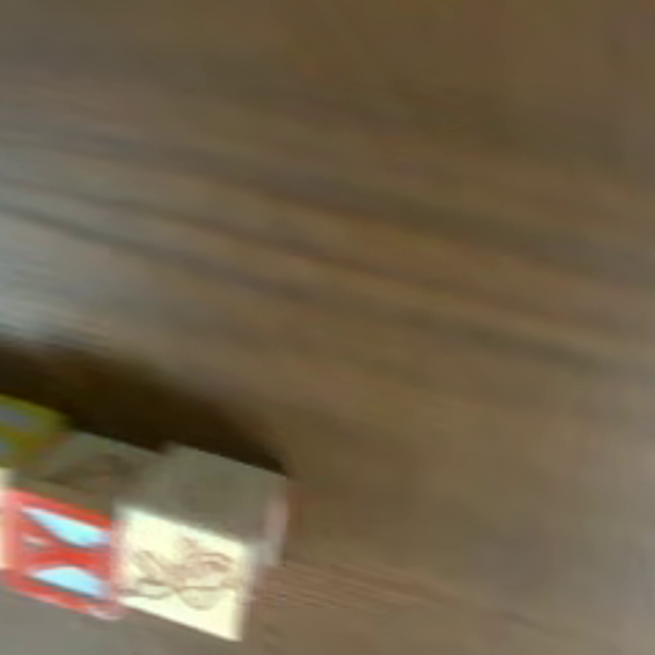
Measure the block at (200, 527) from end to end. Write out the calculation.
Physical size ≈ 4.0 cm
Opposite edges: (171, 621), (223, 458)
Apparent size = √((223 - 171)² + (621 - 458)²) = 171 px
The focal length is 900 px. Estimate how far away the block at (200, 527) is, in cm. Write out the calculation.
Distance = focal length · physical size / apparent size = 900 · 4.0 / 171 = 21.1 cm
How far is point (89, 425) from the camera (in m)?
0.229
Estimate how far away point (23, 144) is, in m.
0.201
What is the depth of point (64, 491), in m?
0.204
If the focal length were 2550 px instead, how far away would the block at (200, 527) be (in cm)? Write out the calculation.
Distance = focal length · physical size / apparent size = 2550 · 4.0 / 171 = 59.6 cm
